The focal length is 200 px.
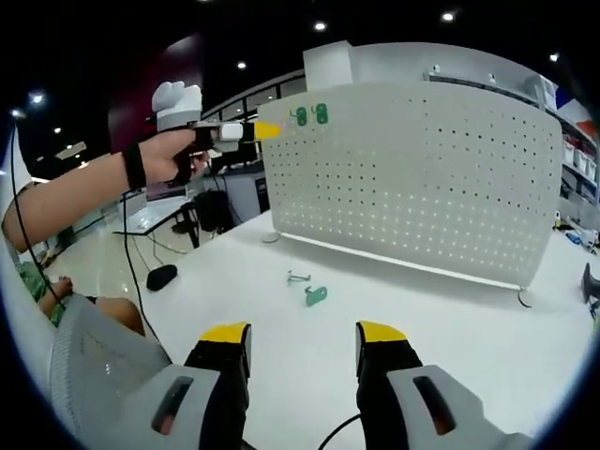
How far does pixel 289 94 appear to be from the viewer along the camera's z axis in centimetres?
326.2

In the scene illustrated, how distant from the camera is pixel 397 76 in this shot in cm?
178.7

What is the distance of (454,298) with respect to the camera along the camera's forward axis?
27.2 centimetres

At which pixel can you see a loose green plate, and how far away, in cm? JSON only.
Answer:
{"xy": [315, 295], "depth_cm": 32.3}

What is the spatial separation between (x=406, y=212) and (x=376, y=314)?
0.199 metres

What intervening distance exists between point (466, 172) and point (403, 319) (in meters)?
0.270

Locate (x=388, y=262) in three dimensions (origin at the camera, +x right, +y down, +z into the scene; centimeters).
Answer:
(18.8, 6.9, 40.6)

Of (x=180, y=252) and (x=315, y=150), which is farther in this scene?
(x=180, y=252)

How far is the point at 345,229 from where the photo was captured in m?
0.446

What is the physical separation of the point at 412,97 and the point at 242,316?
0.482 metres

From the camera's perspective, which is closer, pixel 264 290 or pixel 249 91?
pixel 264 290

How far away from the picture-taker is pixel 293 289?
0.366 m

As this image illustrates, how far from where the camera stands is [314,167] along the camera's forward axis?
16.71 inches

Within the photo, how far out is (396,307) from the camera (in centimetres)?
29.0

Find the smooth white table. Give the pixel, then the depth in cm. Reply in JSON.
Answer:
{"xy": [450, 318], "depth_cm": 23.8}

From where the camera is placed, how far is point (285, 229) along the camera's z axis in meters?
0.562

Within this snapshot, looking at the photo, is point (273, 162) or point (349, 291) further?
point (273, 162)

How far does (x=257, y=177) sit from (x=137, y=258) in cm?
212.7

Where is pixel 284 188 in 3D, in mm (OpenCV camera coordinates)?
(-49, -111, 502)
